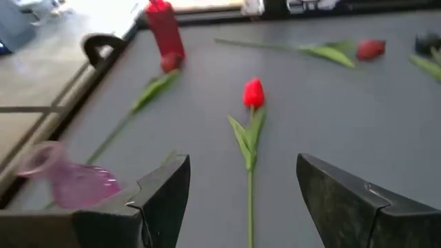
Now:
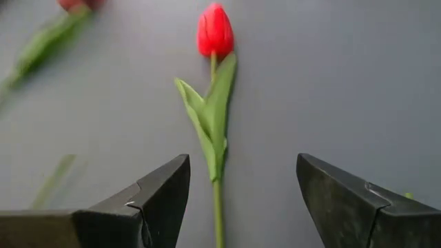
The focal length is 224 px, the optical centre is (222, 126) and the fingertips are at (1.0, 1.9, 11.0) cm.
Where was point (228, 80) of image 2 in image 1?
[260, 121]
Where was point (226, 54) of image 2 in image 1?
[259, 106]
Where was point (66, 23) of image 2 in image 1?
[167, 79]
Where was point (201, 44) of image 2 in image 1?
[245, 100]
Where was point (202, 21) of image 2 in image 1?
[246, 88]
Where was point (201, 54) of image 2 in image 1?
[244, 105]
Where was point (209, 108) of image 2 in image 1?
[248, 134]
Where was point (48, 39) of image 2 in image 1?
[156, 87]
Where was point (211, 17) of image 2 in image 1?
[252, 86]
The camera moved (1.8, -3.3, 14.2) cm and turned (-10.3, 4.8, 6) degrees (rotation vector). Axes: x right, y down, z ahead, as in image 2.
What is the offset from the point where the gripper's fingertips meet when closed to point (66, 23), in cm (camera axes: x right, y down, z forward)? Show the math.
Same point in image 1: (167, 79)
Lens distortion: small
With the camera's turn undone = (167, 79) rotated by (10.3, -4.8, -6) degrees = (136, 41)
Parallax in x = 136 - 66 = 70 px
Pixels from centre = 136 - 222 = -86 px
Depth = (focal length * move right - pixels from centre * move ahead) / parallax = (224 * 1.8 - (-86) * 14.2) / 70 = (403.2 - (-1221.2)) / 70 = 1624.4 / 70 = 23.2 cm
Right of the camera: about -16.5 cm
Down from the camera: about -10.7 cm
From the fingertips = (right, down, depth) - fingertips = (-16.5, -10.7, 23.2) - (1.0, 1.9, 11.0) = (-17.5, -12.6, 12.2) cm
Would the fingertips close on that exact spot? no
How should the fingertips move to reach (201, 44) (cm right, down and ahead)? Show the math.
Same point in image 1: (245, 100)
Lens distortion: small
With the camera's turn undone = (245, 100) rotated by (10.3, -4.8, -6) degrees = (222, 57)
Parallax in x = 222 - 201 = 21 px
Pixels from centre = 222 - 222 = 0 px
Depth = (focal length * move right - pixels from centre * move ahead) / parallax = (224 * 1.8 - 0 * 14.2) / 21 = (403.2 - 0) / 21 = 403.2 / 21 = 19.2 cm
Right of the camera = (x - centre x) * depth / focal length = (201 - 222) * 19.2 / 224 = -1.8 cm
Down from the camera = (y - centre y) * depth / focal length = (44 - 126) * 19.2 / 224 = -7.0 cm
From the fingertips = (right, down, depth) - fingertips = (-1.8, -7.0, 19.2) - (1.0, 1.9, 11.0) = (-2.8, -8.9, 8.2) cm
Would the fingertips close on that exact spot? no
